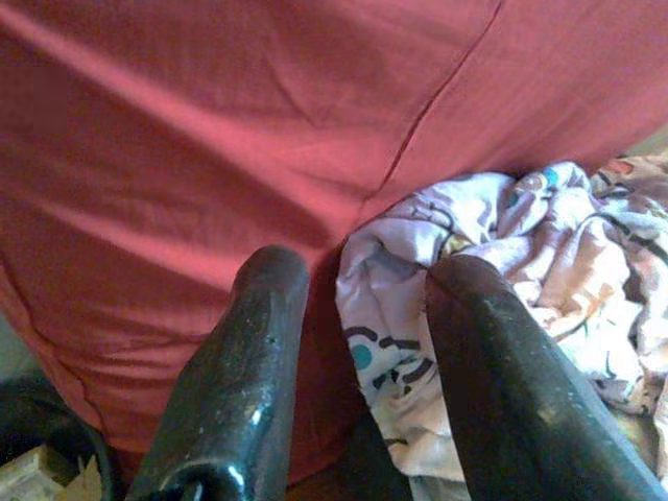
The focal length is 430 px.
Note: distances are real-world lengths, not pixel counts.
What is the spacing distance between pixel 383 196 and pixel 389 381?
197 mm

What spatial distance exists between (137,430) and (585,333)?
1.490ft

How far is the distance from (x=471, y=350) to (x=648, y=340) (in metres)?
0.45

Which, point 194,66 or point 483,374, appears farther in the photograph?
point 194,66

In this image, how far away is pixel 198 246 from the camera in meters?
0.28

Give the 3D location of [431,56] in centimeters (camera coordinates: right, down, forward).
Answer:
(5.3, -10.6, 23.0)

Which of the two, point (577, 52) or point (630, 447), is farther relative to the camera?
point (577, 52)

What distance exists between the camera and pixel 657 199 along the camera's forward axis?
2.290ft

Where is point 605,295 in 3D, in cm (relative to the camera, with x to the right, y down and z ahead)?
(22.7, 3.9, 35.0)

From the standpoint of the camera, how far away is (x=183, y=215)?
0.791ft

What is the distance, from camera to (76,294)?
0.27 metres

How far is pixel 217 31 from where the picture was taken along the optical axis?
16.1 cm

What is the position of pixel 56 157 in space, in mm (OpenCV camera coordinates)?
(-120, -40, 180)

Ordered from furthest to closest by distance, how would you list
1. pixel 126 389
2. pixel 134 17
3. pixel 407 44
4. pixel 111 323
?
1. pixel 126 389
2. pixel 111 323
3. pixel 407 44
4. pixel 134 17

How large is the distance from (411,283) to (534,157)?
0.26 m

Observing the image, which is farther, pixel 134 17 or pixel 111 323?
pixel 111 323

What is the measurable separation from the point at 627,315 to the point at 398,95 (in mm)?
329

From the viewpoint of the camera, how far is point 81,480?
546mm

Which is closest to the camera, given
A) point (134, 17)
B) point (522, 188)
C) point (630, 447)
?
point (630, 447)

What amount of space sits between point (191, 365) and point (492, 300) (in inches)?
2.04

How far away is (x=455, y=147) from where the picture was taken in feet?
1.25

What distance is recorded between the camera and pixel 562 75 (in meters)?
0.34

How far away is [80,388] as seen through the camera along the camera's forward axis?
0.39 metres
